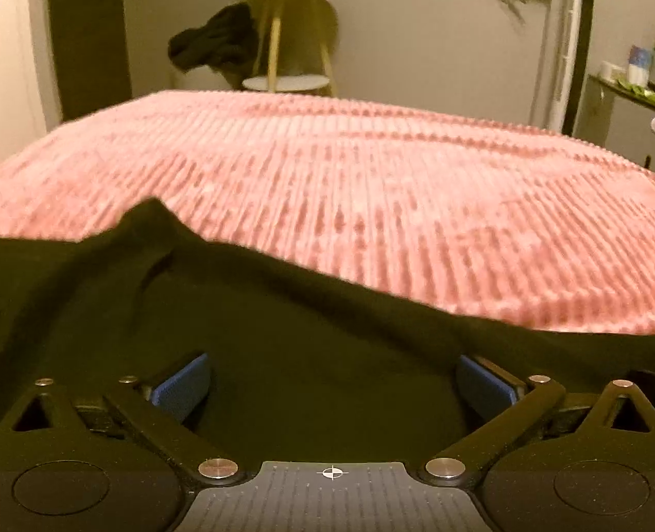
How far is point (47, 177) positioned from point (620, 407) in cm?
45.1

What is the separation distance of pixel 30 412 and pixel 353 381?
113mm

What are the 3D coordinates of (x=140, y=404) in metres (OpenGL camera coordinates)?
(-0.045, -0.033, -0.081)

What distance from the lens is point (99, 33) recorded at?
1.83 meters

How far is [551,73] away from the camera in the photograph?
1.31 meters

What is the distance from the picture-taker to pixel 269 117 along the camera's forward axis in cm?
42.1

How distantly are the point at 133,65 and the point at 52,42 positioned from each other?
664mm

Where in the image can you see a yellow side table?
(286,42)

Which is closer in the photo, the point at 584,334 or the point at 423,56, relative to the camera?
the point at 584,334

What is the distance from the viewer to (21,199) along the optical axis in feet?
0.91

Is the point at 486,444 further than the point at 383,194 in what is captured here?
No

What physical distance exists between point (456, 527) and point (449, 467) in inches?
0.59

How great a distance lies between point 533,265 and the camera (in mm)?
213

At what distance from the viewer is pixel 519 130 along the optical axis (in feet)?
1.36

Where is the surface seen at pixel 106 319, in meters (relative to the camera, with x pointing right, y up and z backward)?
(-0.103, -0.025, -0.158)

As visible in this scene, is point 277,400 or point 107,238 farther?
point 107,238

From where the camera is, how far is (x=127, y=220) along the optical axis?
0.20 m

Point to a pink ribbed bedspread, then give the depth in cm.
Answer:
(382, 191), 28.1 cm

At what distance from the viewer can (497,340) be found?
0.466 ft
